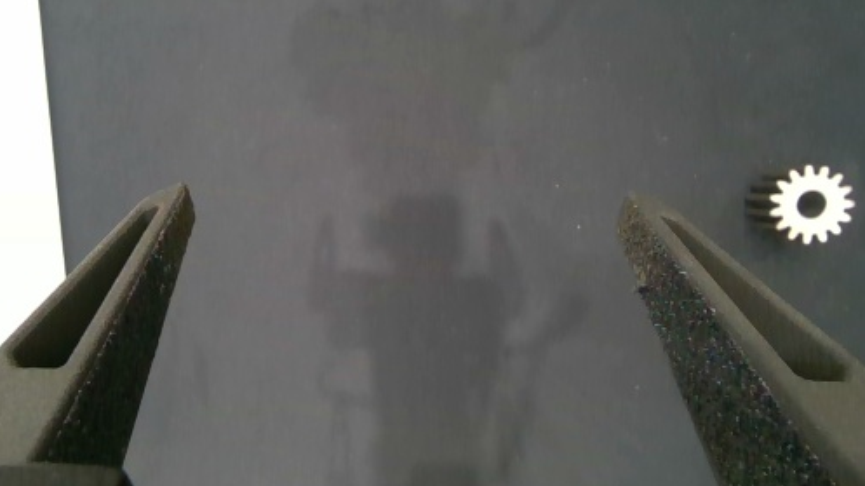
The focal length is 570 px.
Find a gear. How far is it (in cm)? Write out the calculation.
Position in the image: (797, 202)
Edge pixels: (800, 173), (800, 239)
Size in pixels = 239 - 173 = 66 px
Physical size ≈ 3.6 cm
Depth = focal length × physical size / size in pixels = 570 × 3.6 / 66 = 31.1 cm
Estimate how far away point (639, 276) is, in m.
0.116
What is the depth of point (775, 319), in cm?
8.9
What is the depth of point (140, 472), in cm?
38.3
